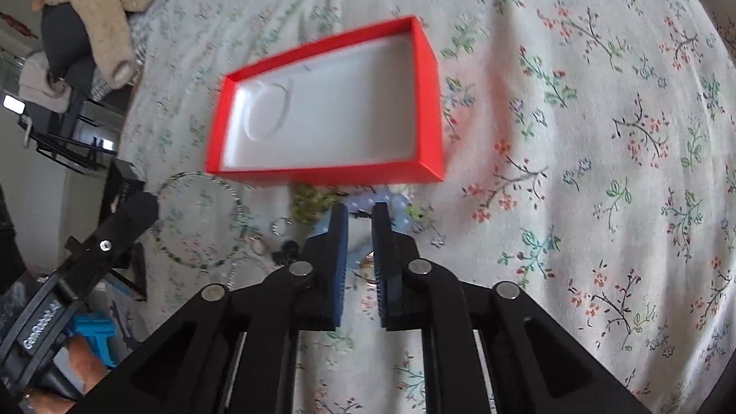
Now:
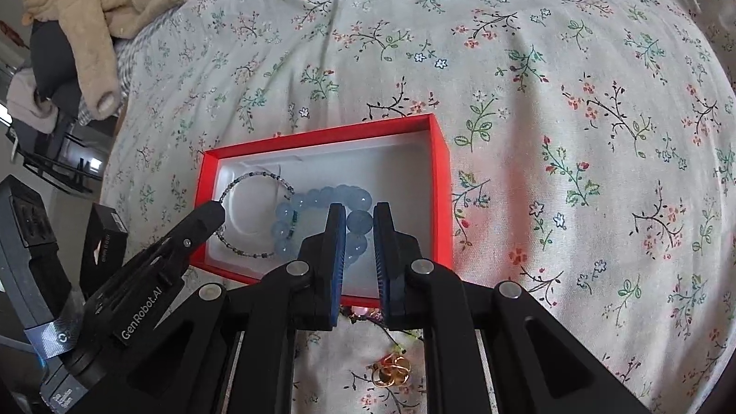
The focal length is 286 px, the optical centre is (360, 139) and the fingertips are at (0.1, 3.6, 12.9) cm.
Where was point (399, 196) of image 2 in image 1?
[391, 90]
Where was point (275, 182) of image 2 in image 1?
[286, 93]
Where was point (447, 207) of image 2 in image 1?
[436, 105]
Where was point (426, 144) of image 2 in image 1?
[410, 40]
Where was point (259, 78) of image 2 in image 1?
[273, 22]
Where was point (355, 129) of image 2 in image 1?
[353, 35]
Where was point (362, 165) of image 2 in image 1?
[361, 67]
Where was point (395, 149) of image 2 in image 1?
[387, 50]
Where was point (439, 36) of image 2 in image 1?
out of view
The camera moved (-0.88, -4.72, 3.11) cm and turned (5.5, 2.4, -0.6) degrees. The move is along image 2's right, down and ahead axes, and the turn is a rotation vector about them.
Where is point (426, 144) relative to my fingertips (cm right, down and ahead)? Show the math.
Match in image 1: (410, 40)
Lens distortion: small
Without the rotation = (410, 40) rotated by (-5.5, -2.4, 0.6) degrees = (397, 71)
Disparity in y = 71 − 144 = -73 px
Pixels from centre = 71 − 139 = -68 px
Depth = (focal length × move down − pixels from centre × move ahead) / disparity = (286 × (-4.72) − (-68) × 3.11) / (-73) = (-1349.92 − (-211.48)) / (-73) = -1138.44 / (-73) = 15.6 cm
Right of the camera = (x − centre x) × depth / focal length = (426 − 360) × 15.6 / 286 = 3.6 cm
Down from the camera = (y − centre y) × depth / focal length = (144 − 139) × 15.6 / 286 = 0.3 cm
Offset = (right, down, depth) − fingertips = (3.6, 0.3, 15.6) − (0.1, 3.6, 12.9) = (3.5, -3.3, 2.7) cm
Between the fingers? no
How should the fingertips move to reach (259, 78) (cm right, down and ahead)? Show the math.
Match in image 1: (273, 22)
Lens distortion: too large to triangulate
Depth ≈ 30.1 cm
Right of the camera ≈ -11.3 cm
Down from the camera ≈ -6.9 cm
Offset = (right, down, depth) − fingertips = (-11.3, -6.9, 30.1) − (0.1, 3.6, 12.9) = (-11.4, -10.5, 17.2) cm
Between the fingers? no
